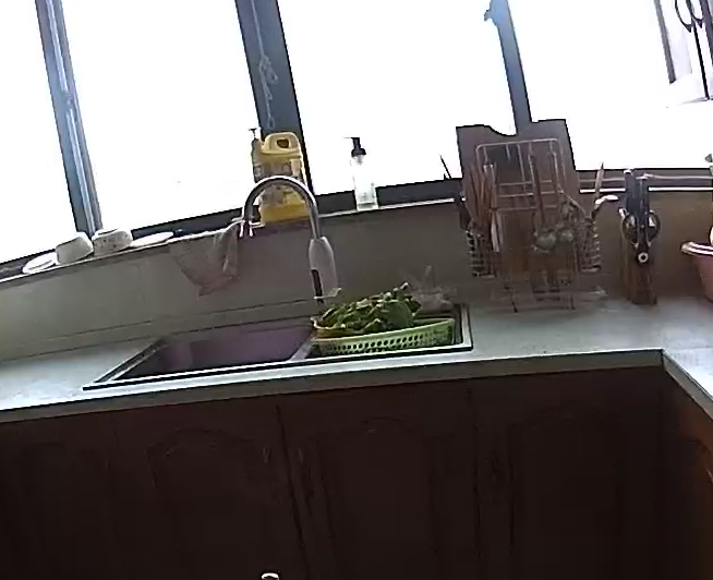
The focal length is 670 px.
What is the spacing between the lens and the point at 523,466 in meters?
1.183

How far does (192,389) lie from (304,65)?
42.08 inches

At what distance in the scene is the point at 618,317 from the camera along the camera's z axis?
1.350 meters

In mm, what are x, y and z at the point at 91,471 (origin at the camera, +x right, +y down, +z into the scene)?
(-563, 373, 1308)

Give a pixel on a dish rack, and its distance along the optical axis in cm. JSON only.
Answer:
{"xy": [531, 254], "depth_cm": 149.6}

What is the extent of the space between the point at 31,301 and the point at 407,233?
1146 mm

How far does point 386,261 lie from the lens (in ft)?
5.541

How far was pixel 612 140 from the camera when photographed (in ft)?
5.858

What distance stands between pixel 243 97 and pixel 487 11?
2.445 ft

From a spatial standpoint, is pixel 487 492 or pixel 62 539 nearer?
pixel 487 492

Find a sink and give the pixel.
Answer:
[237,352]

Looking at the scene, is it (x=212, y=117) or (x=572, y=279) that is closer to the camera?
(x=572, y=279)

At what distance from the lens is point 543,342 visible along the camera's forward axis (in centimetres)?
122.2

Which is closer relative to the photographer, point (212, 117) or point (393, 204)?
point (393, 204)

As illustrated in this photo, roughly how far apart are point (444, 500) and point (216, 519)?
46.9 cm

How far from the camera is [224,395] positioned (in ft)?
4.050

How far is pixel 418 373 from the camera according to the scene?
1179 millimetres

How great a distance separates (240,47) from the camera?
189.4 centimetres

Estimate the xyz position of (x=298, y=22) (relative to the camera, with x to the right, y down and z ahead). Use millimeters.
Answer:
(-143, -793, 1859)
